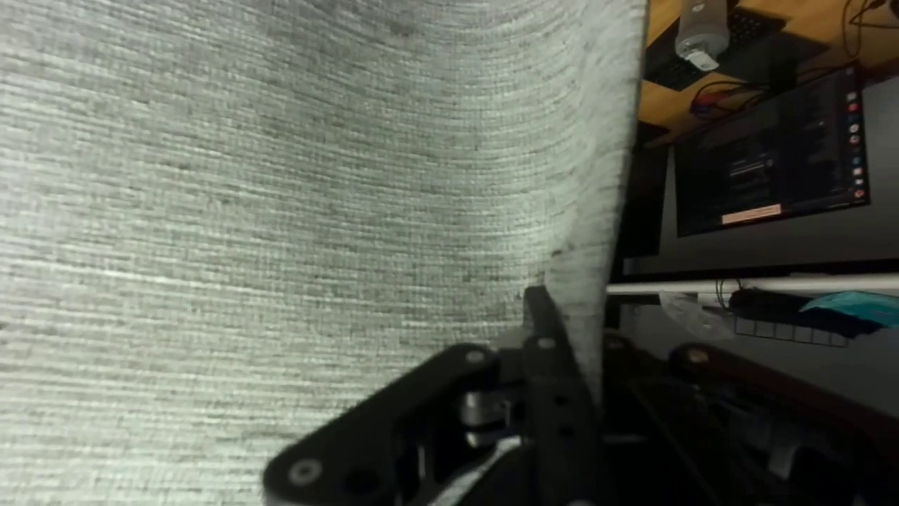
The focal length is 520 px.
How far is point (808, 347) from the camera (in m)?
1.270
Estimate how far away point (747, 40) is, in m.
1.324
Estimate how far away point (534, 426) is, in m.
0.091
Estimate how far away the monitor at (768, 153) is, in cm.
138.7
